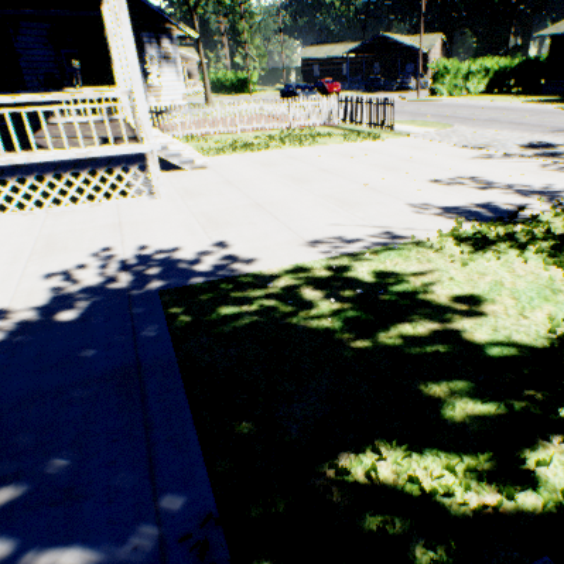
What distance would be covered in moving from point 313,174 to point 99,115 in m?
10.6

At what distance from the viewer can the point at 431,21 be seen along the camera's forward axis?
2848 inches

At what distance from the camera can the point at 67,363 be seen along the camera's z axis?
4.25 m

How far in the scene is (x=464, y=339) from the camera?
396cm

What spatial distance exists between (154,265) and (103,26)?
1462 centimetres

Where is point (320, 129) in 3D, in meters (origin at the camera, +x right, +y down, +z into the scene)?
(1.86, -6.90, 20.87)

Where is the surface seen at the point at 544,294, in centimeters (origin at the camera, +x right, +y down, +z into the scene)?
(286, 13, 461)

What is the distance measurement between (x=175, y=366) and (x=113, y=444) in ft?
3.06

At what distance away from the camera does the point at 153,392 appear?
3719 mm

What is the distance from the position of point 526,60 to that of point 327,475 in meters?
48.6

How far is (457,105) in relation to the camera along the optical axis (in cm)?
3024

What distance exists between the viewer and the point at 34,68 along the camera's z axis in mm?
20295

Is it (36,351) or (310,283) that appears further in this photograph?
(310,283)

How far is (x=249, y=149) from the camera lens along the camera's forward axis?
15805 mm

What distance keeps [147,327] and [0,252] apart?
13.1 ft

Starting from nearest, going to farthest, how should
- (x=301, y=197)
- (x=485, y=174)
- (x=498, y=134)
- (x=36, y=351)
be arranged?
(x=36, y=351) → (x=301, y=197) → (x=485, y=174) → (x=498, y=134)

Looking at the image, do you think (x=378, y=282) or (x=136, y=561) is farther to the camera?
(x=378, y=282)

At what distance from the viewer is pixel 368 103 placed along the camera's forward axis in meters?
19.3

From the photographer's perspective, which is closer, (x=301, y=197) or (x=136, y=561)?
(x=136, y=561)

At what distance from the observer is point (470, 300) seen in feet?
15.2

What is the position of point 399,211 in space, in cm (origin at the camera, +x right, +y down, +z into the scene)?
(212, -125, 793)

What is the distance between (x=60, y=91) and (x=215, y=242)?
545 inches

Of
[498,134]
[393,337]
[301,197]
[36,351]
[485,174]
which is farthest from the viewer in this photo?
[498,134]
